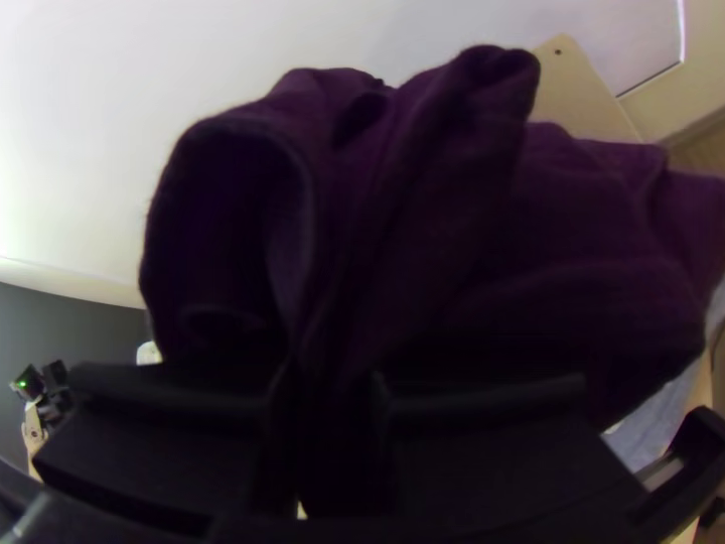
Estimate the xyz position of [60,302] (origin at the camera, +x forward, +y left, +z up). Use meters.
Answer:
(1.382, 1.660, -0.236)

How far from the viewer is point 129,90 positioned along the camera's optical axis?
0.36 metres

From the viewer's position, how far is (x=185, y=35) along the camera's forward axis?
1.006ft

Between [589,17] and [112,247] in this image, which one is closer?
[589,17]

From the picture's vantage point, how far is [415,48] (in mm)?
389

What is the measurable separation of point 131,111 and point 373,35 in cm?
37.7

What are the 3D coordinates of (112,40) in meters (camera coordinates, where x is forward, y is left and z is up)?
(0.272, 0.310, 0.282)

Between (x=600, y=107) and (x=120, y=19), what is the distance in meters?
0.52

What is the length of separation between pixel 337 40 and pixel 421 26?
110mm

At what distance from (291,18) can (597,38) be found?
466mm

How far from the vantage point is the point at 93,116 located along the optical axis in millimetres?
381

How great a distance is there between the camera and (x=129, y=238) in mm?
812

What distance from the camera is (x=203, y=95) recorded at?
0.41 metres

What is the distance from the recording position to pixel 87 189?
0.56 m

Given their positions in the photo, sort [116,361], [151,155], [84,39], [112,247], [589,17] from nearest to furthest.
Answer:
1. [84,39]
2. [589,17]
3. [151,155]
4. [112,247]
5. [116,361]

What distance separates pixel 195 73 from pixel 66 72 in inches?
8.03

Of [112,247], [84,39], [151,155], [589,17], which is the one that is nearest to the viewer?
[84,39]

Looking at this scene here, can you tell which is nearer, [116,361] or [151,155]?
[151,155]

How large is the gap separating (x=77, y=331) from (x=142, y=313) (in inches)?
17.32

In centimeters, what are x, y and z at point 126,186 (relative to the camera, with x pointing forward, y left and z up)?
(58.6, 49.3, 16.7)

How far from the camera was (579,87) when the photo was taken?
23.8 centimetres

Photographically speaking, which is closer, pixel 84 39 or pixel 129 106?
pixel 84 39

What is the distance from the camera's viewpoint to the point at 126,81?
1.123 ft
